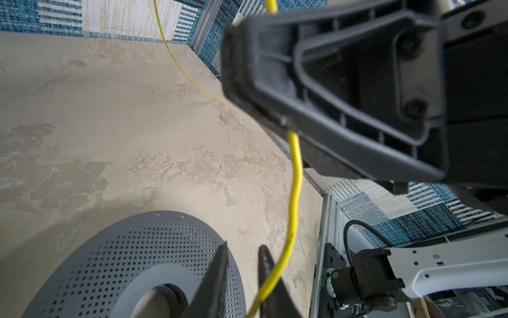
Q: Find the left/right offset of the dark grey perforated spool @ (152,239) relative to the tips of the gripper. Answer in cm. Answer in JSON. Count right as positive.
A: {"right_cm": -10.1}
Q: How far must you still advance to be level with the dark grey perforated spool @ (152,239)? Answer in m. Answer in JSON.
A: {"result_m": 0.079}
